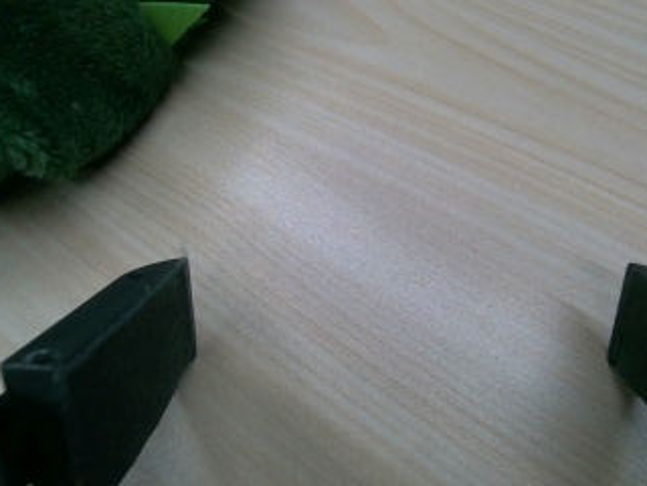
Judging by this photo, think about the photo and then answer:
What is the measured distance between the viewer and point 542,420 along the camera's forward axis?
0.087 meters

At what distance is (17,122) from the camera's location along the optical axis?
0.105 meters

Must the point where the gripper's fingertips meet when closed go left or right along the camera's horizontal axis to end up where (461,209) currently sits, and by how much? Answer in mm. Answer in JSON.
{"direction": "right", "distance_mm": 19}

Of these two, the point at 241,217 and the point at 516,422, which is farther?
the point at 241,217

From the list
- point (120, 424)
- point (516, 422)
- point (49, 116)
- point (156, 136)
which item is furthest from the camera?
point (156, 136)

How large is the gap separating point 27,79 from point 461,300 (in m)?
0.113

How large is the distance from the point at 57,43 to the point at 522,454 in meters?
0.139

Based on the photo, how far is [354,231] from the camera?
111 mm

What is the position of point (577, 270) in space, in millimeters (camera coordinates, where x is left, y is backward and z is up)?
(-61, -102, -7)

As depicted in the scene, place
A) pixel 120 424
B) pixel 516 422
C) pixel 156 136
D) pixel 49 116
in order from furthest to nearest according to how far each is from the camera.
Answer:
pixel 156 136
pixel 49 116
pixel 516 422
pixel 120 424

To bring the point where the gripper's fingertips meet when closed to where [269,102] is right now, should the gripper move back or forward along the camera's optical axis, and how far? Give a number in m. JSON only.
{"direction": "forward", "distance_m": 0.022}

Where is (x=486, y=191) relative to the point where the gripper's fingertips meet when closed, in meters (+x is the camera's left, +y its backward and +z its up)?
(-0.026, -0.003, 0.020)

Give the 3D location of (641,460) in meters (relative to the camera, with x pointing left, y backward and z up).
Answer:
(-0.064, -0.082, -0.044)

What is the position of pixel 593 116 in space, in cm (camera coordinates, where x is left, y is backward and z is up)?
(-8.0, -12.3, 3.7)

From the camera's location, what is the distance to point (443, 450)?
87mm

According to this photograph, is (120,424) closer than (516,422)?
Yes

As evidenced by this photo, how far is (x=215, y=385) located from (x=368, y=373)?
0.033 metres

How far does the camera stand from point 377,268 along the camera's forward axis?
0.348 ft

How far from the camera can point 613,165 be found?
11.5cm

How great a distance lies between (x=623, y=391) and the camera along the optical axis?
0.089 metres

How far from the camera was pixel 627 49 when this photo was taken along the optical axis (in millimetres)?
135

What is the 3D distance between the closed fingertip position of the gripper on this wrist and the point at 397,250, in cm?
0.6

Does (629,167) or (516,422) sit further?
(629,167)

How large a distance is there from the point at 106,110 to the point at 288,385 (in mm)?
86

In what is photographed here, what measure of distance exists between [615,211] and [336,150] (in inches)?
2.98

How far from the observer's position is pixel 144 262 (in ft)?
0.364

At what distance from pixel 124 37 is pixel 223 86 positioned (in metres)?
0.029
